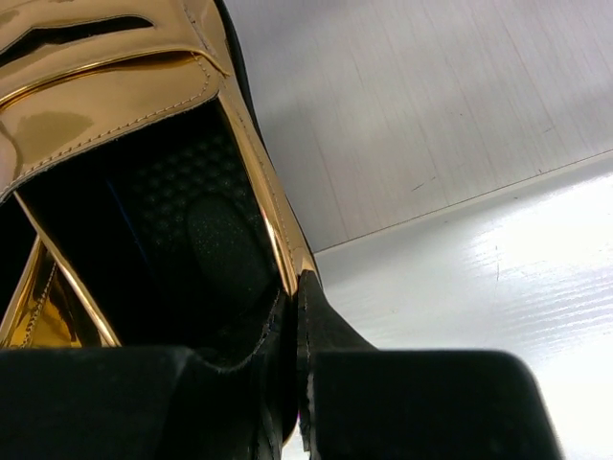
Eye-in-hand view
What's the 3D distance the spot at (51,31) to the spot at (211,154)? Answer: approx. 98 millimeters
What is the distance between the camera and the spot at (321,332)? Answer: approx. 87 millimeters
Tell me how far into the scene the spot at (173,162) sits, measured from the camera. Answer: approx. 222 millimeters
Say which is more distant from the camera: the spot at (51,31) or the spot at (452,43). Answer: the spot at (452,43)
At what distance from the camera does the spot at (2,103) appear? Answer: approx. 125 millimeters
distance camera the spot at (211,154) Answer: approx. 221 millimeters
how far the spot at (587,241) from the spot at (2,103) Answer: approx. 289 millimeters
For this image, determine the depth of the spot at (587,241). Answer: approx. 222 millimeters
